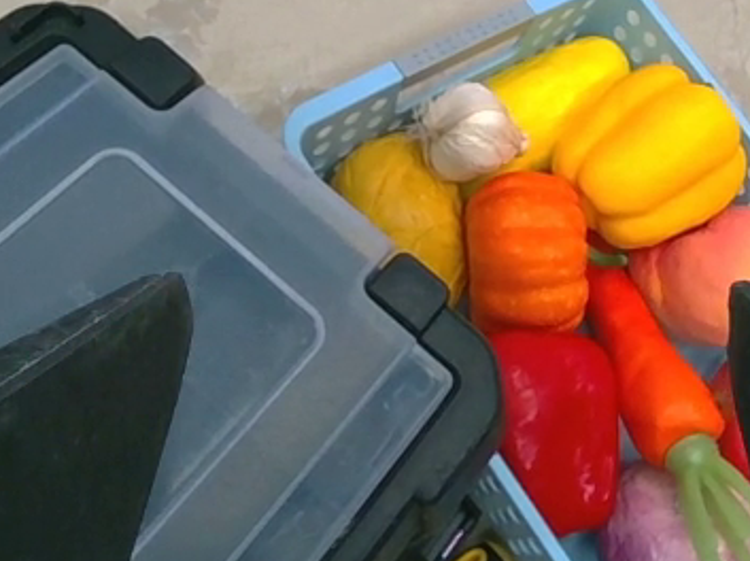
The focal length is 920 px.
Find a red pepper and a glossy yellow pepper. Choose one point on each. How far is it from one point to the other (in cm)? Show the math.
Red pepper: at (559, 440), depth ≈ 38.7 cm
Glossy yellow pepper: at (649, 154), depth ≈ 42.4 cm
Offset in the image plane ≈ 12.9 cm
Depth offset = 42.4 − 38.7 = 3.7 cm
Total distance = √(offset in the image plane² + depth offset²) = √(12.9² + 3.7²) = 13.4 cm
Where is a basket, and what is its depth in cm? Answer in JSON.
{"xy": [598, 5], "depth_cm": 49.2}
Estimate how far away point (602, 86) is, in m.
0.468
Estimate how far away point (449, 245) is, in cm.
42.3
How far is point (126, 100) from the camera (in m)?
0.244
